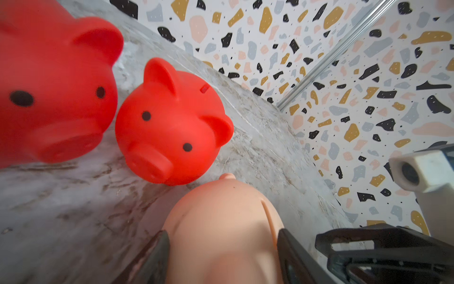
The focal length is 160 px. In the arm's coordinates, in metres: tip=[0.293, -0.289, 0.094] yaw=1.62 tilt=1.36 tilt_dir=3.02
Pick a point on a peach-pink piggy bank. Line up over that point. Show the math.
Peach-pink piggy bank: at (223, 225)
Where the gripper would land: (224, 238)
Offset right in the picture ≈ -0.008 m
Offset up in the picture ≈ 0.001 m
Picture right, in the arm's axes = (cos(yaw), sin(yaw)) = (cos(1.62), sin(1.62)) = (-0.049, 0.999)
Picture up, in the arm's axes = (-sin(yaw), cos(yaw)) = (-0.999, -0.049)
Move = offset right × picture right + offset up × picture up = -0.008 × (-0.049, 0.999) + 0.001 × (-0.999, -0.049) = (-0.001, -0.008) m
New position = tip + move = (0.293, -0.289) + (-0.001, -0.008) = (0.292, -0.297) m
Distance to move = √((-0.001)² + (-0.008)²) = 0.008 m
Lined up to begin with (within 0.02 m)? 0.008 < 0.02, so yes
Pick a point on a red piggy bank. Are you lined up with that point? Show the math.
Red piggy bank: at (174, 126)
Where the gripper would land: (224, 238)
Offset right in the picture ≈ -0.048 m
Offset up in the picture ≈ 0.063 m
Picture right, in the arm's axes = (cos(yaw), sin(yaw)) = (cos(1.62), sin(1.62)) = (-0.049, 0.999)
Picture up, in the arm's axes = (-sin(yaw), cos(yaw)) = (-0.999, -0.049)
Move = offset right × picture right + offset up × picture up = -0.048 × (-0.049, 0.999) + 0.063 × (-0.999, -0.049) = (-0.061, -0.051) m
New position = tip + move = (0.293, -0.289) + (-0.061, -0.051) = (0.232, -0.340) m
Distance to move = √((-0.061)² + (-0.051)²) = 0.080 m
Lined up (within 0.02 m)? 0.080 ≥ 0.02, so no
